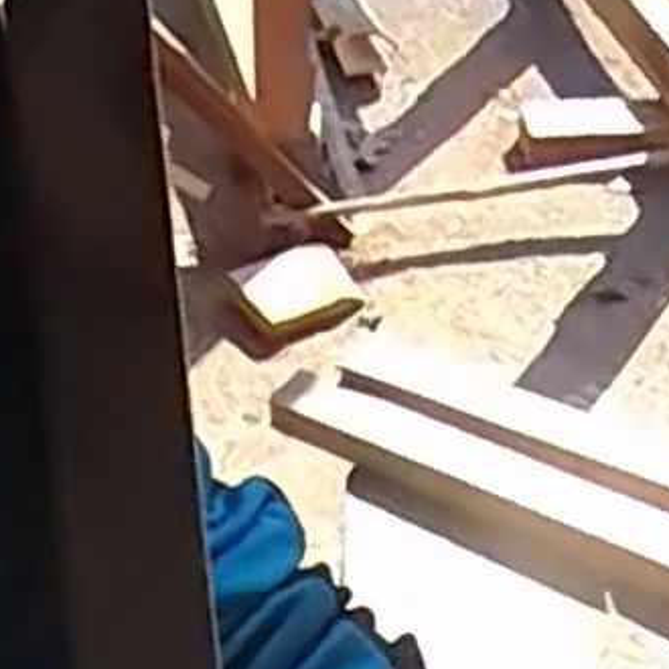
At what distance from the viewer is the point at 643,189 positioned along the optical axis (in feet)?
6.75

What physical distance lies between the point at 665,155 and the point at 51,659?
187.2cm

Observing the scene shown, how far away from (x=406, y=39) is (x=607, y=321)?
0.80 metres

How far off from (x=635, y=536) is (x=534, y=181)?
122.6 cm

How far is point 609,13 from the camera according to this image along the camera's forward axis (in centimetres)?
235.9

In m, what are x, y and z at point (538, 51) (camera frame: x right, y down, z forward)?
(0.388, -0.539, 2.723)

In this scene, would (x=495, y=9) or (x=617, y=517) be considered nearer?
(x=617, y=517)

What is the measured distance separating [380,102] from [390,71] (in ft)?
0.19

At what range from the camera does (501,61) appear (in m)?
2.47

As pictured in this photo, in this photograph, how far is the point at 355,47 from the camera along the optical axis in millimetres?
2386

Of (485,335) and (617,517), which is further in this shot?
(485,335)

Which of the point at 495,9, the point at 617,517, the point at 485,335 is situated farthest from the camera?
the point at 495,9

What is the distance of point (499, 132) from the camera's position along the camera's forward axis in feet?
7.22

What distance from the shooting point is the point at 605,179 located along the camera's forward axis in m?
2.08

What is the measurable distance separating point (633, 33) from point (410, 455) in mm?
1418

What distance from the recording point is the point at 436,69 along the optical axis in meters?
2.50

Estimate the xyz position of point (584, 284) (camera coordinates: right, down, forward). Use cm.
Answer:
(35.1, -7.0, 198.9)

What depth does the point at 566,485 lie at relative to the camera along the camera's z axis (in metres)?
0.99

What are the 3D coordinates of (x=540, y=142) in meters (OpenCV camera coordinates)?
(0.315, -0.294, 2.186)

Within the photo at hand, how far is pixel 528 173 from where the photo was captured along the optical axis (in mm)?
2137

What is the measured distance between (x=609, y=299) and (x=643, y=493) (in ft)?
3.47

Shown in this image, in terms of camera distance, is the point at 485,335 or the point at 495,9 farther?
the point at 495,9

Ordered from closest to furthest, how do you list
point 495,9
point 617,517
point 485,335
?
point 617,517
point 485,335
point 495,9
